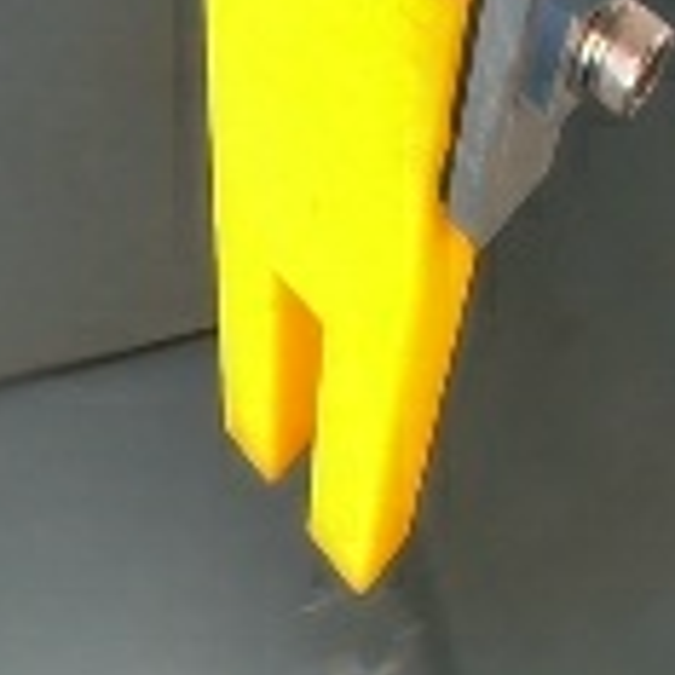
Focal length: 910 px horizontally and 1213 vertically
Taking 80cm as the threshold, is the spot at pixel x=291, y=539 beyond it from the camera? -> No.
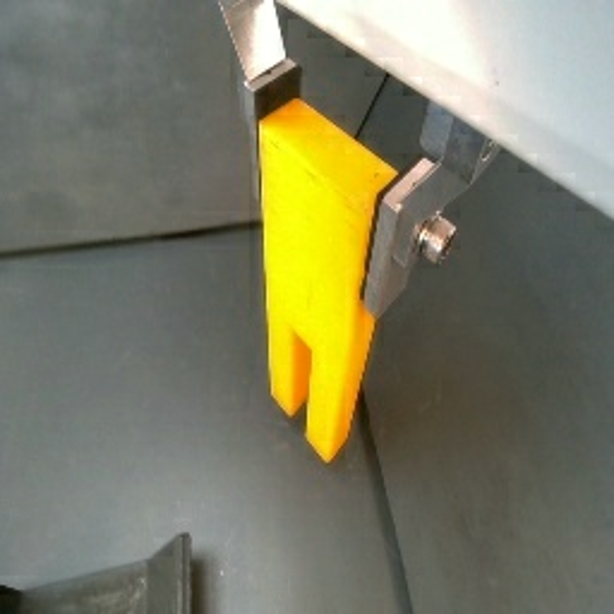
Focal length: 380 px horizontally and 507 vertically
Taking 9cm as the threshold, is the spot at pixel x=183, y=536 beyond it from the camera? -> Yes.
